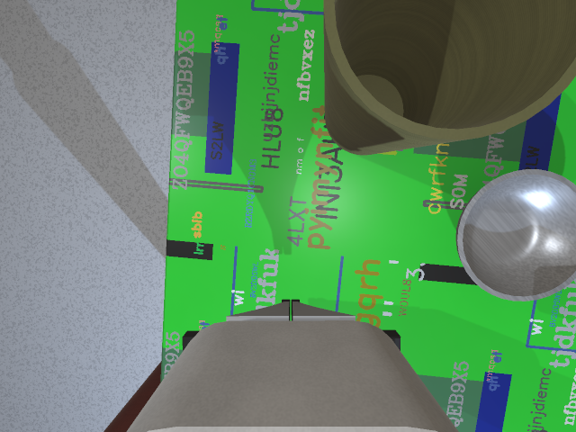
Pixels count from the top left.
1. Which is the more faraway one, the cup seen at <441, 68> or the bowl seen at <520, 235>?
My answer is the bowl.
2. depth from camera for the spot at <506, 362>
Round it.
It's 17 cm away.
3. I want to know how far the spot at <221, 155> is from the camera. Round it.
Around 16 cm.
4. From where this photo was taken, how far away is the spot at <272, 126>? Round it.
Estimated at 16 cm.
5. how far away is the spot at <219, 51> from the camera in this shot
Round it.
About 16 cm.
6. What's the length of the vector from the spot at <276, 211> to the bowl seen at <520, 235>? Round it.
I get 16 cm.
